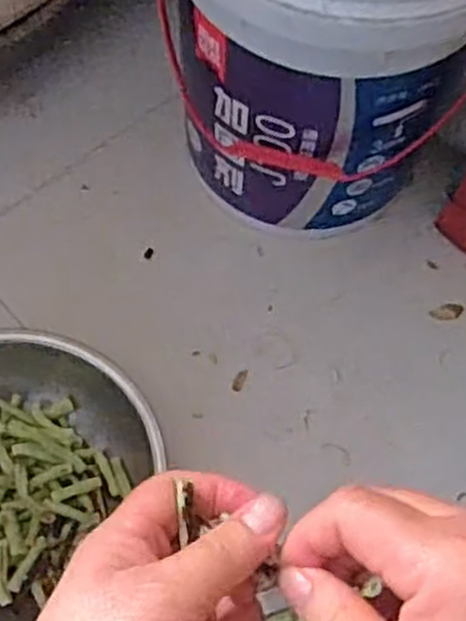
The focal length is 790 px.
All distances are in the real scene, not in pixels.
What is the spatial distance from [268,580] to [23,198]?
695 millimetres

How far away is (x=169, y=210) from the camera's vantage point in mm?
899

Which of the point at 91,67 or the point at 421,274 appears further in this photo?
the point at 91,67

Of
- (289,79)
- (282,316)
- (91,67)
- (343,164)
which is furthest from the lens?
(91,67)

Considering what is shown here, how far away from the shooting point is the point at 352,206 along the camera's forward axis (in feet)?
2.779

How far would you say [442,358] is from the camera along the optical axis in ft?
2.743

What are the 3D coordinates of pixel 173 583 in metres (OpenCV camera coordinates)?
(-0.020, 0.091, 0.257)

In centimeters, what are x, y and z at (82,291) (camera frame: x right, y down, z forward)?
(-15.8, -1.9, 83.0)

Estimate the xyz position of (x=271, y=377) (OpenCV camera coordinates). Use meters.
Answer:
(0.039, 0.069, 0.803)

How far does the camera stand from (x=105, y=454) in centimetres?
74.1

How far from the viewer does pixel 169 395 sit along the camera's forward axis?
78.0 centimetres

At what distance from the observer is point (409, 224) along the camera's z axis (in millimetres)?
901

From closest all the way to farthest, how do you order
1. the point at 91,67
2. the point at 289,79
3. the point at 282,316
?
the point at 289,79
the point at 282,316
the point at 91,67

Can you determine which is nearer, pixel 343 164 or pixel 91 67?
pixel 343 164

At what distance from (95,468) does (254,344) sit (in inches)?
8.19

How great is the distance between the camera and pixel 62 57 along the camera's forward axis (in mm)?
987

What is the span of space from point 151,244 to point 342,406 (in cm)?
27.1

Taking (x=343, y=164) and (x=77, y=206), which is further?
(x=77, y=206)

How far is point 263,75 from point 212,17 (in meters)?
0.064

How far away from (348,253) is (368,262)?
0.082 feet

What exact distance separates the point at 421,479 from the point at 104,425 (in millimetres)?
319

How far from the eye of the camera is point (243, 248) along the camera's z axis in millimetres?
875

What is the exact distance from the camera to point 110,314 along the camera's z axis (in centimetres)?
81.7
